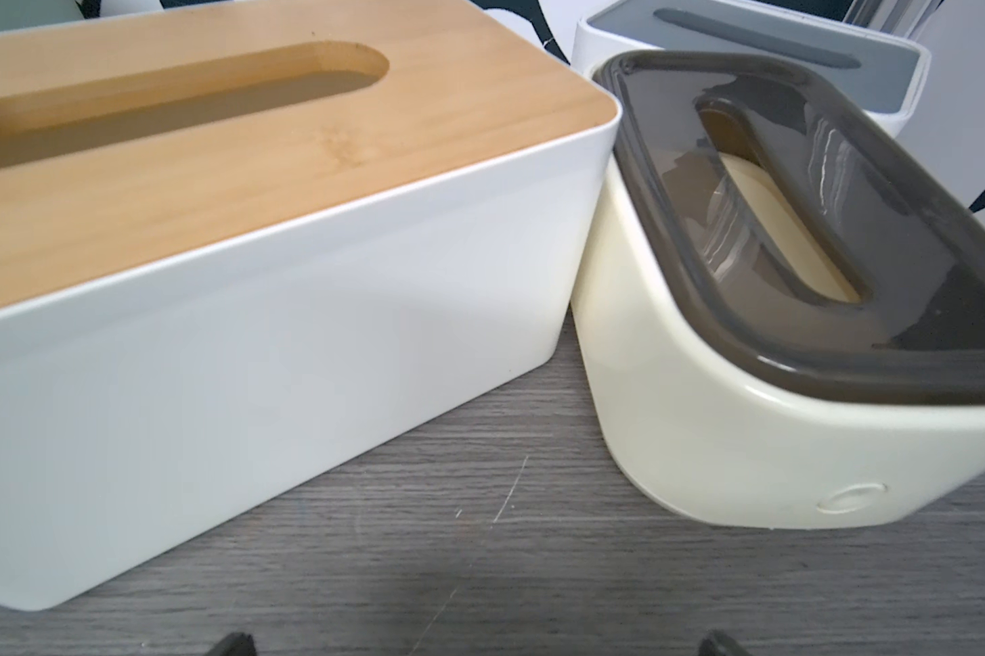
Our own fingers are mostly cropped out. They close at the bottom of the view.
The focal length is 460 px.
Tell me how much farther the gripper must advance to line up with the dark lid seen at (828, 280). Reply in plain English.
The along-axis distance from the fingertips to the dark lid seen at (828, 280) works out to 6.8 centimetres.
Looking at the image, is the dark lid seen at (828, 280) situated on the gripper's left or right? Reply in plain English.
In this image, the dark lid seen at (828, 280) sits on the gripper's right.
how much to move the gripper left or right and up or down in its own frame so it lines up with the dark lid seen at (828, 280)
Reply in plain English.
The alignment correction needed for the dark lid seen at (828, 280) in the gripper's frame is 9.8 centimetres to the right and 5.7 centimetres up.
